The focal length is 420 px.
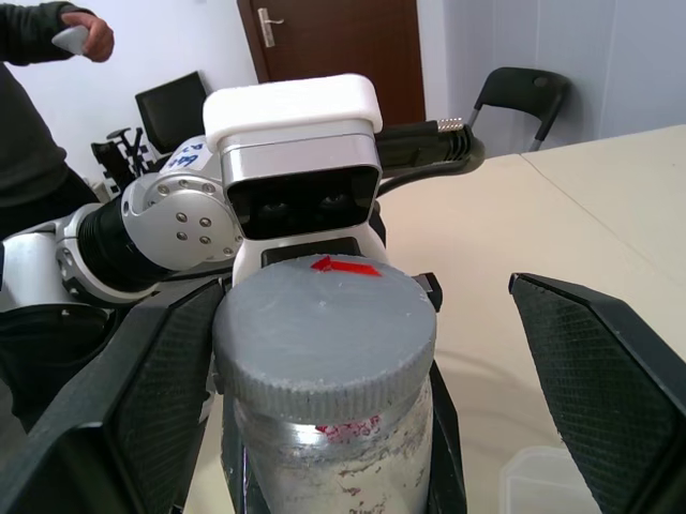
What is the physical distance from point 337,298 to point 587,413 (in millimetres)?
51

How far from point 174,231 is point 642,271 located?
400mm

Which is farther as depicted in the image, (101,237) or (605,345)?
(101,237)

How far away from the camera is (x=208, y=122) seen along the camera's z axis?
0.343ft

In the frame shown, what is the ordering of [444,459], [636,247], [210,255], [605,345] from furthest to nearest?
[636,247] > [210,255] > [444,459] > [605,345]

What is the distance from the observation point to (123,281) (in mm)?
243

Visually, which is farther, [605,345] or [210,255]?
[210,255]

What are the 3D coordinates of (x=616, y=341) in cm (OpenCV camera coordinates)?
(4.4, 1.4, 6.5)

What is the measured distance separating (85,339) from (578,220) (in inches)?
19.32

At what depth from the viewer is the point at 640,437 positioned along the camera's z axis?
0.199 ft

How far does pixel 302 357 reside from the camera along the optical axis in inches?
2.93

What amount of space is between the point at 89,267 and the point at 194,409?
0.196m

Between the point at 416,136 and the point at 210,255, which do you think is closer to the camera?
the point at 416,136

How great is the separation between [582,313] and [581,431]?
0.83 inches

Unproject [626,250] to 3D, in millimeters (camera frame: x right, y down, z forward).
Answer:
(288, -4, 414)

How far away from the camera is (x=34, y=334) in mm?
244

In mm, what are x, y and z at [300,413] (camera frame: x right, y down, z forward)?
(-6, 27, 70)

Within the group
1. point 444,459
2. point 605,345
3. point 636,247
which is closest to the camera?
point 605,345

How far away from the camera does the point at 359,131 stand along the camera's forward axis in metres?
0.105

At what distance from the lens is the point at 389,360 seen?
7.3 centimetres

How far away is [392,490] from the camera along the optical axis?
0.084 m

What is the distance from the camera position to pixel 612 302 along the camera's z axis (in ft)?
0.241
